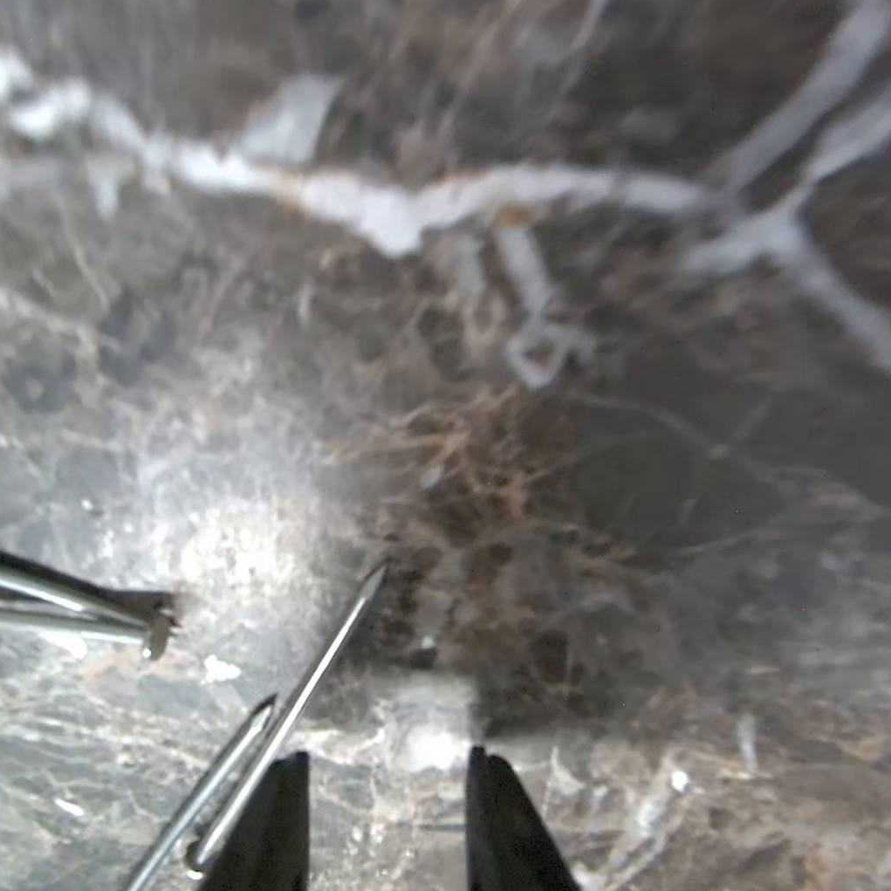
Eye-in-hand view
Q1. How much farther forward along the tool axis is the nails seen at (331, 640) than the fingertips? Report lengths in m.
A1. 0.013 m

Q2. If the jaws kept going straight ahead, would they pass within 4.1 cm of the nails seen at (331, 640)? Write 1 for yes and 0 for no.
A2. 1

